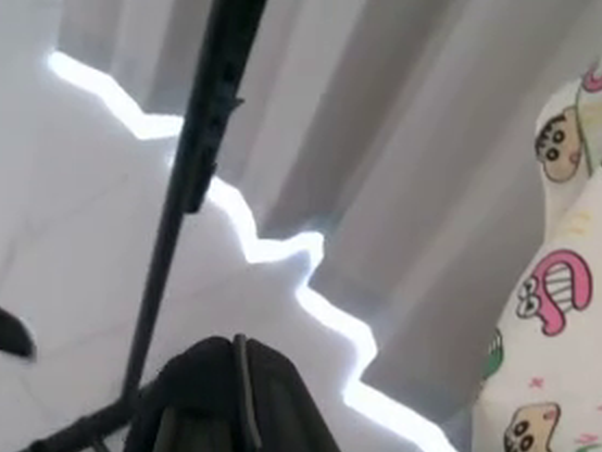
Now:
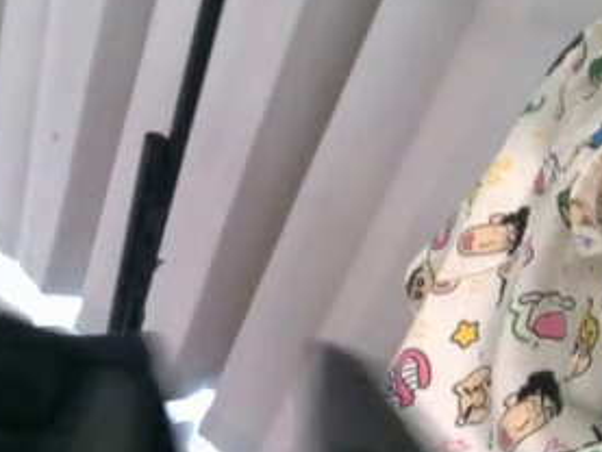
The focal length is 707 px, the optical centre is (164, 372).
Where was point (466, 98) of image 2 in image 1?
out of view
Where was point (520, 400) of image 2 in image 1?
out of view
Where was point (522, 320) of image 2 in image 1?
out of view
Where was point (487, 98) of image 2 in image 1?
out of view
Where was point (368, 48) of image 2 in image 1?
out of view
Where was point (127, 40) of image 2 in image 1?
out of view
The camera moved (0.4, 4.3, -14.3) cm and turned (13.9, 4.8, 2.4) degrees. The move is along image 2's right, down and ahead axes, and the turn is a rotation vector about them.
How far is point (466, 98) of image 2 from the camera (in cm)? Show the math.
Same point in image 1: out of view, so can't triangulate
Depth by eye: about 90.3 cm
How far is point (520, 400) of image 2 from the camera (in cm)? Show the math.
Same point in image 1: out of view, so can't triangulate
Depth by eye: about 46.8 cm
